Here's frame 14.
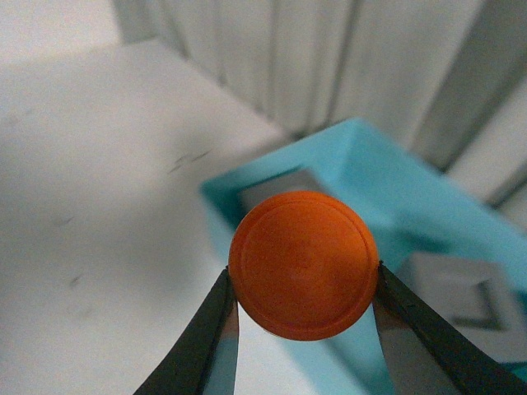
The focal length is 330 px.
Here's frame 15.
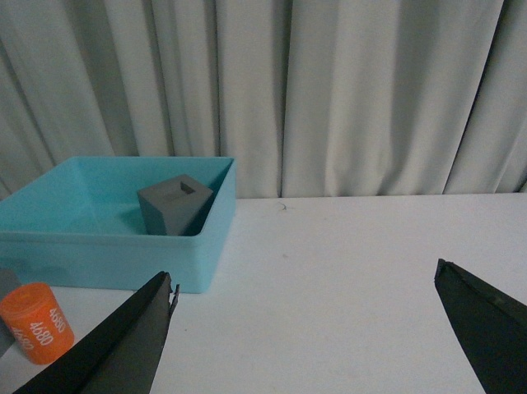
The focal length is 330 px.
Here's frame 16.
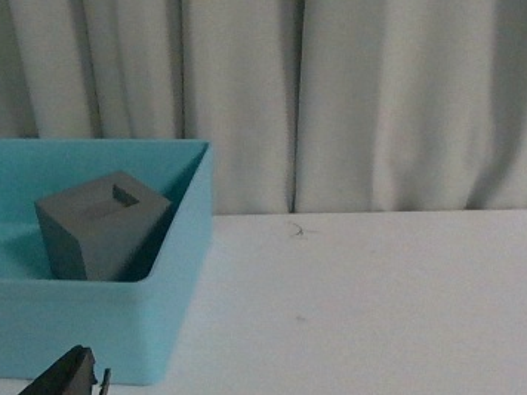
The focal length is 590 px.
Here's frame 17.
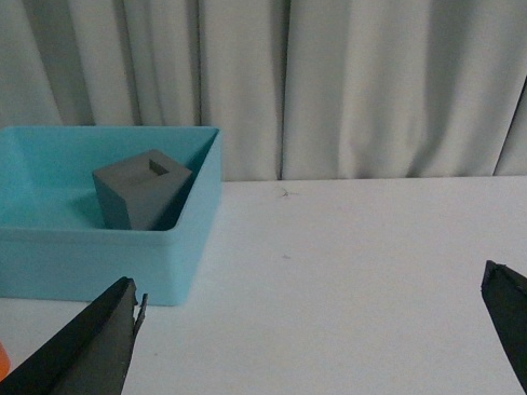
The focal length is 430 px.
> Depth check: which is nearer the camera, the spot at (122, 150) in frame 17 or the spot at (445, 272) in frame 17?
the spot at (445, 272) in frame 17
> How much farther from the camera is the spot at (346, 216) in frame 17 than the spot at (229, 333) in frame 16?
4 inches
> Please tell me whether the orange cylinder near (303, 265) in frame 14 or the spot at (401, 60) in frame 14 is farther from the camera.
the spot at (401, 60) in frame 14
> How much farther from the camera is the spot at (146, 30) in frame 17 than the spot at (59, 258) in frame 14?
6 inches
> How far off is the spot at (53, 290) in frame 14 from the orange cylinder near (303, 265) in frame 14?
approx. 14 inches
